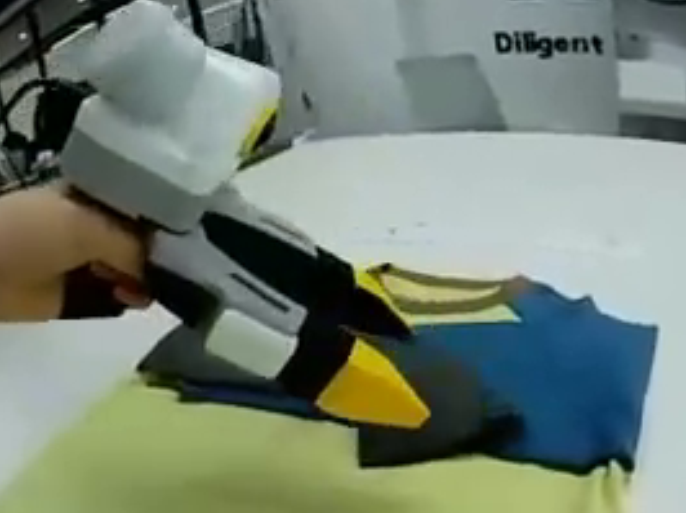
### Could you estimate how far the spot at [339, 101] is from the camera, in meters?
Close to 2.62 m.

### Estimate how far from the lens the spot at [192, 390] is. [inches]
It's roughly 14 in from the lens.

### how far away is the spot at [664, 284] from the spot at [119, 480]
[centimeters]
About 43 cm.

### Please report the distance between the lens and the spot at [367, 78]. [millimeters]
2535 mm or so.

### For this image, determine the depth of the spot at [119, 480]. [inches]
11 in from the camera.

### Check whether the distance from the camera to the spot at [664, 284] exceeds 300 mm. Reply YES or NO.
YES

